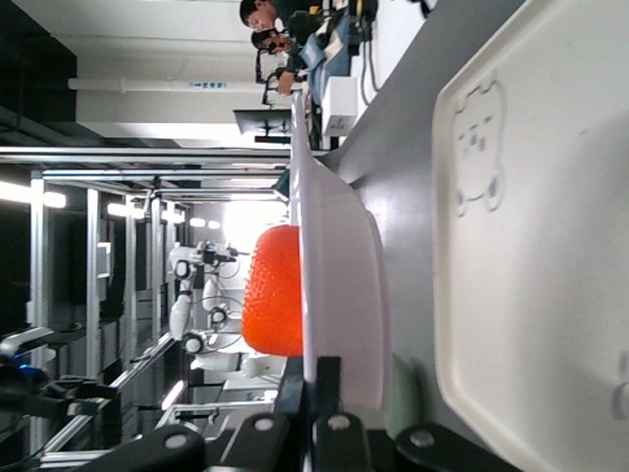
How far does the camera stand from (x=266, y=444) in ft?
0.377

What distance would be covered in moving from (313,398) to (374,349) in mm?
45

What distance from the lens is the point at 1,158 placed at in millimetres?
1469

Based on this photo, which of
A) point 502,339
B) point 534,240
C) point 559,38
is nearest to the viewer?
point 559,38

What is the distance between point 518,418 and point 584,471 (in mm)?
69

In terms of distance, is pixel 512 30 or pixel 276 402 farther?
pixel 512 30

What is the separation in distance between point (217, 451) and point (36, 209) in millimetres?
2285

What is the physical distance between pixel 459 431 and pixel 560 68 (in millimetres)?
306

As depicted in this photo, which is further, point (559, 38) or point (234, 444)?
point (559, 38)

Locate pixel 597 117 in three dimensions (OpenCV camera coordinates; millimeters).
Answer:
(130, -54, 221)

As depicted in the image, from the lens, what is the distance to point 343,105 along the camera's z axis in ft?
3.726

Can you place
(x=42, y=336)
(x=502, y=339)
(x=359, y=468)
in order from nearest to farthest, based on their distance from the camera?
(x=359, y=468) → (x=502, y=339) → (x=42, y=336)

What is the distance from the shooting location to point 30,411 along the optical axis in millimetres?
818

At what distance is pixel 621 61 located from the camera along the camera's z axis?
20.3cm

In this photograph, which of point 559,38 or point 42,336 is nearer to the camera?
point 559,38

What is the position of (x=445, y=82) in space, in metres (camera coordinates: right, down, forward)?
(0.124, -0.146, 0.465)

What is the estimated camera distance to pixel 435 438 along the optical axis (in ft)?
0.361

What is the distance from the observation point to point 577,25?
23.5 cm

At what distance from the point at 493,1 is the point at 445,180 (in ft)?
0.498

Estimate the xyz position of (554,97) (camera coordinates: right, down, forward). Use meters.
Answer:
(0.128, -0.073, 0.257)

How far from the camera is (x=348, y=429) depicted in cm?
11.8

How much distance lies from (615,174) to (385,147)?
1.808 ft

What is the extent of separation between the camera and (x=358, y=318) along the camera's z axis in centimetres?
18.5
